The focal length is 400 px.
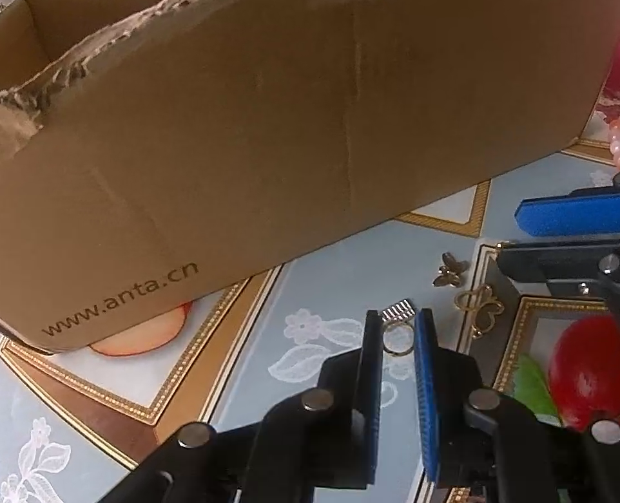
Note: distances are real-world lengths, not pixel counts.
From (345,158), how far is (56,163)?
0.088 m

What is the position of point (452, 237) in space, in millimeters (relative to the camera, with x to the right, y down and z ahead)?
(59, -6, 157)

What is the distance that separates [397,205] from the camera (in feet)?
0.521

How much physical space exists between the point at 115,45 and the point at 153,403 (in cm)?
12.2

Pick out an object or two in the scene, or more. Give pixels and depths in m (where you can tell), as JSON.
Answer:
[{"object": "cardboard box", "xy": [263, 118], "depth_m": 0.103}, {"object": "silver ring", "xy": [397, 331]}, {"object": "worktop", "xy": [328, 286], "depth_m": 0.154}]

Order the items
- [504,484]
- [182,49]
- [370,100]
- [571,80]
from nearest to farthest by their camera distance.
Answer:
[504,484], [182,49], [370,100], [571,80]

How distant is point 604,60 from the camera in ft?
0.411

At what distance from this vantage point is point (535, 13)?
9.7 cm

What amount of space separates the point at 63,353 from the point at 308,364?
0.116 meters

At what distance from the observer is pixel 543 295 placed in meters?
0.135

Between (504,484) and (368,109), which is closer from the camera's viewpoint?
(504,484)

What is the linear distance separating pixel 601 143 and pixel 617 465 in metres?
0.195

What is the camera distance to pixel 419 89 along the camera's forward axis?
112mm

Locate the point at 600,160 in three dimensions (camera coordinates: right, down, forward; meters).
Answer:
(0.154, -0.049, 0.167)

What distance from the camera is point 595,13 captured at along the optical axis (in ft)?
0.332

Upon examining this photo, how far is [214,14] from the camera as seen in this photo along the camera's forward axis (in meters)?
0.074

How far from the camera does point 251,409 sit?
131 millimetres

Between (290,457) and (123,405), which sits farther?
(123,405)
